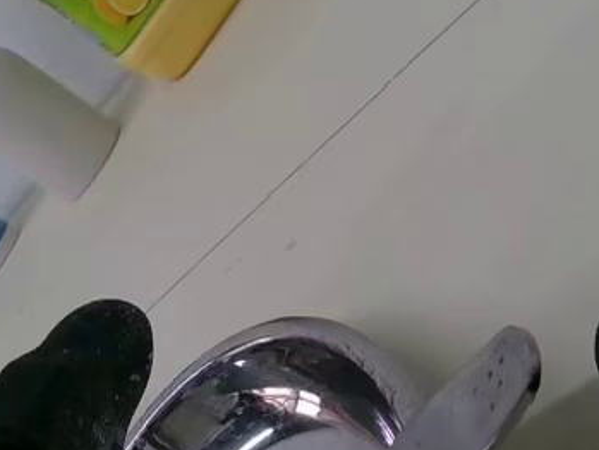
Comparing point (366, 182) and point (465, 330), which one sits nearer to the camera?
point (465, 330)

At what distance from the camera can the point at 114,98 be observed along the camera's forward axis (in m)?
0.67

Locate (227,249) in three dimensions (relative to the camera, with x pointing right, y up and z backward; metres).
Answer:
(-0.032, -0.011, -0.303)

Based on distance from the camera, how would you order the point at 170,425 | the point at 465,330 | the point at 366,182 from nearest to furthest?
the point at 465,330, the point at 170,425, the point at 366,182

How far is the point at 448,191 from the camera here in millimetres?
206

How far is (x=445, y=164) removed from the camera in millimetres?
216

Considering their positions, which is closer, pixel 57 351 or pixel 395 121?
pixel 57 351

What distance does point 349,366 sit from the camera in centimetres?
15.8

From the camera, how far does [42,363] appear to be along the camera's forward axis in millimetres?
79

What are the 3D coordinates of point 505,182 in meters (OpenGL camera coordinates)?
(0.057, 0.011, -0.187)

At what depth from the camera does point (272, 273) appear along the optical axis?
26.1 cm

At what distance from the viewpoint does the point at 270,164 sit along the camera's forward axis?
1.040 feet

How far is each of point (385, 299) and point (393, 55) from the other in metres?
0.13

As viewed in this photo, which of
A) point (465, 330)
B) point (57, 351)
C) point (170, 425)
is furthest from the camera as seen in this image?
point (170, 425)

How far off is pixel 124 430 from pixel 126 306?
20 mm

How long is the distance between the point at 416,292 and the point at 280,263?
81 millimetres

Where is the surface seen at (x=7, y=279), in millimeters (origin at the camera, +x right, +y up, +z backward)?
(-269, -50, -619)

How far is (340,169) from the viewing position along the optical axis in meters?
0.27

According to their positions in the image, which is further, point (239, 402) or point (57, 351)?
point (239, 402)

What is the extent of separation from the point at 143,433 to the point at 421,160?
126mm

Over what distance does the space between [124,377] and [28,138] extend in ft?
1.61

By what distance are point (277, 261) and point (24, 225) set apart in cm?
50.2

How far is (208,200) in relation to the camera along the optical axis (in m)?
0.35
